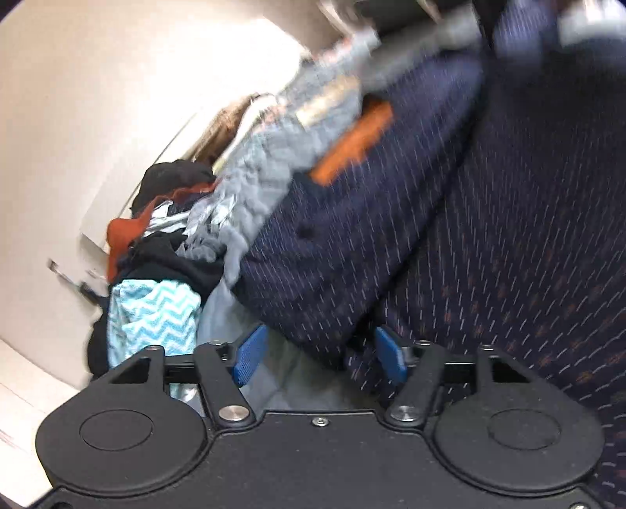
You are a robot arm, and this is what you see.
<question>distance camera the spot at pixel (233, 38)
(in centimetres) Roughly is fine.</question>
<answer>134</answer>
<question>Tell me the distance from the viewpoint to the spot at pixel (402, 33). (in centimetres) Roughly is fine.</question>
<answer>58</answer>
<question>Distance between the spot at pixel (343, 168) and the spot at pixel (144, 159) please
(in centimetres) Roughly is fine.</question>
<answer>145</answer>
